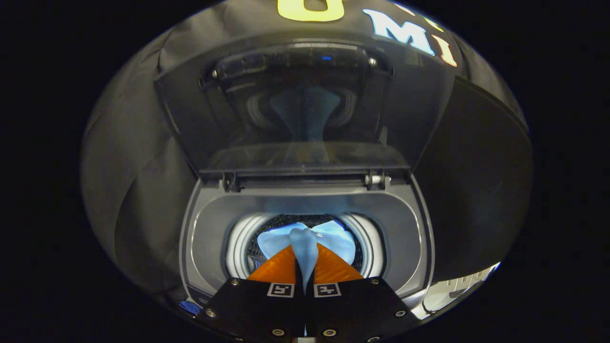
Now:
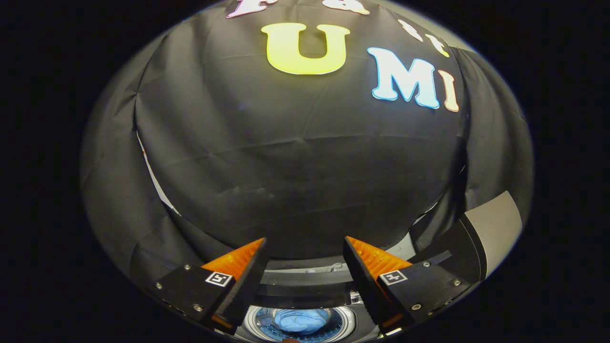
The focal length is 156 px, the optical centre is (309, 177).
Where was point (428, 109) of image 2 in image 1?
[423, 53]
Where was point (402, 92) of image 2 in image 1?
[397, 38]
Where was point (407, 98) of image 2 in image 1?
[402, 42]
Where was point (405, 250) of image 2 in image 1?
hidden
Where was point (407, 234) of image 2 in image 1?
hidden
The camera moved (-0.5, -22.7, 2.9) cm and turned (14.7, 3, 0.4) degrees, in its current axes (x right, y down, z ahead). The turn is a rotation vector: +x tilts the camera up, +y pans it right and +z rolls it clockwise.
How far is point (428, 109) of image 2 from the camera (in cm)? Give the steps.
In image 1: (423, 53)
Lens distortion: too large to triangulate
Depth by eye ≈ 49.2 cm
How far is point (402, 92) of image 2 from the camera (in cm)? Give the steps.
In image 1: (397, 38)
Lens distortion: too large to triangulate
Depth by eye ≈ 46.3 cm
